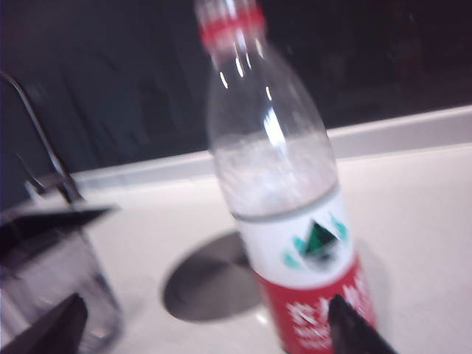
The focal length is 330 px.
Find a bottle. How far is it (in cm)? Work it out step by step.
Position in the image: (271, 147)
Edge pixels: (222, 189), (333, 156)
Apparent size = √((333 - 222)² + (189 - 156)²) = 116 px
Real size ≈ 6.0 cm
Distance = focal length · real size / apparent size = 330 · 6.0 / 116 = 17.1 cm
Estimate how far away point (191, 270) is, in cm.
39.9
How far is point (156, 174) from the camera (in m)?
0.817
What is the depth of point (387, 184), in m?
0.456
